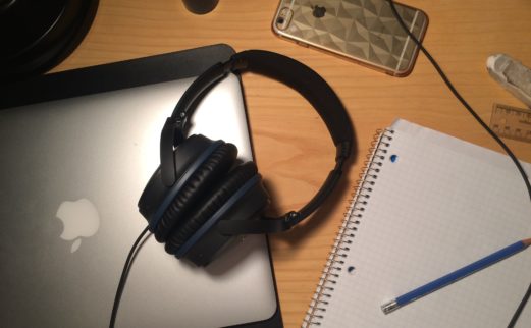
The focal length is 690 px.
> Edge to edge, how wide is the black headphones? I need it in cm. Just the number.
13.2
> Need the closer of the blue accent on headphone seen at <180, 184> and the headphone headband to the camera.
blue accent on headphone
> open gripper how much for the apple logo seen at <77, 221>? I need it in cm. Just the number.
3.9
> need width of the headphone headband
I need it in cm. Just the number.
15.9
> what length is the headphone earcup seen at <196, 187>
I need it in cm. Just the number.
9.6
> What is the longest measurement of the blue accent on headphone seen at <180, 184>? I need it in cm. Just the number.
8.7
